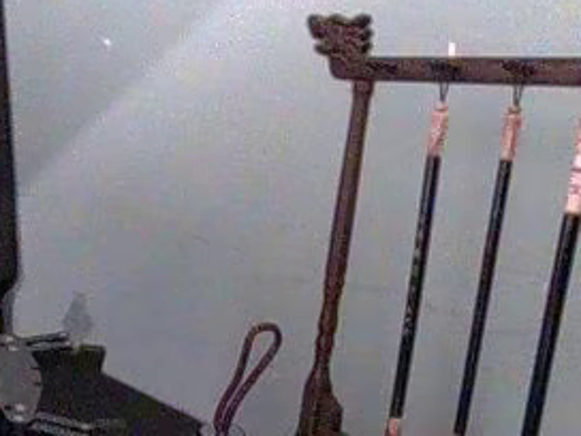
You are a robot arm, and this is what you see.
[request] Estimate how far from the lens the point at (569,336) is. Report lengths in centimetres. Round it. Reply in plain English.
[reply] In camera coordinates, the point at (569,336) has a depth of 58cm.
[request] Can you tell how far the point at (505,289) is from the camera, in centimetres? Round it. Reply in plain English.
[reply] Looking through the camera, the point at (505,289) is about 62cm away.
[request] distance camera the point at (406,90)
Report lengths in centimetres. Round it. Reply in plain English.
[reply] From where the picture was taken, the point at (406,90) is about 67cm away.
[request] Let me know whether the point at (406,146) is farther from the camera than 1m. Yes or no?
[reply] no
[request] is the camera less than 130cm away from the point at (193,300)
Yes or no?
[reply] yes
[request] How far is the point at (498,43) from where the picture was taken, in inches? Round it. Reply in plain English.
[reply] The range from the camera to the point at (498,43) is 24in.
